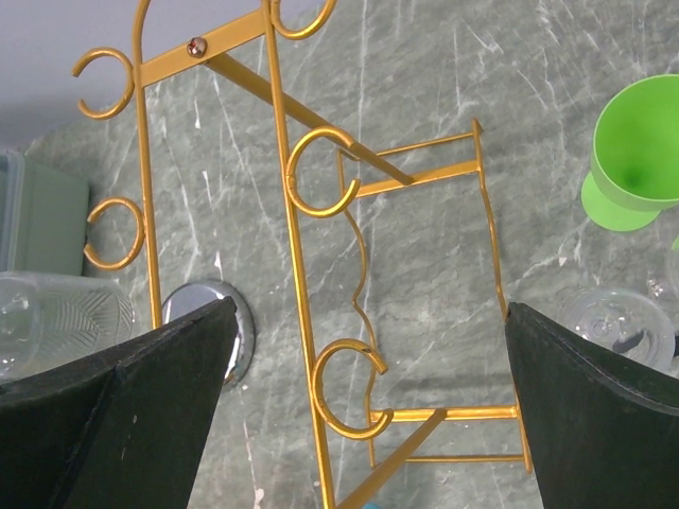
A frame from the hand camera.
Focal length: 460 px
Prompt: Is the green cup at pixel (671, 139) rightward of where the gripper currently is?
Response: yes

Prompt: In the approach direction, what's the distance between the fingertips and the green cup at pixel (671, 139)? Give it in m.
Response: 0.200

